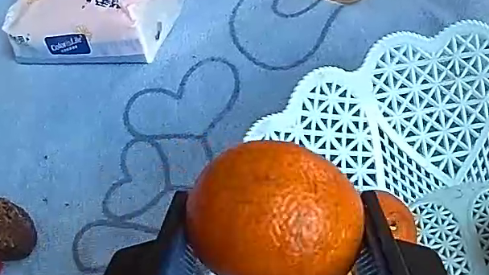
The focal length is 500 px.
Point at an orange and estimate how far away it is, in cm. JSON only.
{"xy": [274, 217], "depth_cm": 9.6}
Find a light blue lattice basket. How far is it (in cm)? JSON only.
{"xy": [475, 126], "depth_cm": 22.8}
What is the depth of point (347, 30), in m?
0.321
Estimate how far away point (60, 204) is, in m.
0.257
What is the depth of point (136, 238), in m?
0.235
